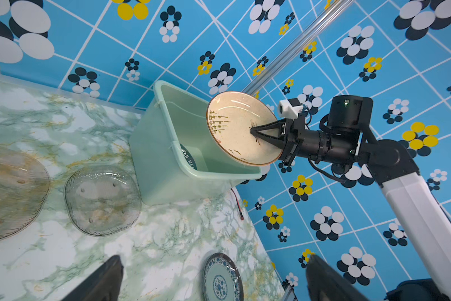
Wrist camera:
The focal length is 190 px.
lateral move to align with the pale green plastic bin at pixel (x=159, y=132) - left 4.5 inches
forward gripper travel left to the cream plate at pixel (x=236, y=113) - 14.6 inches
the cream plate L-R distance from jaws - right 2.4 inches
TCP approach distance the pale green plastic bin - 13.5 inches
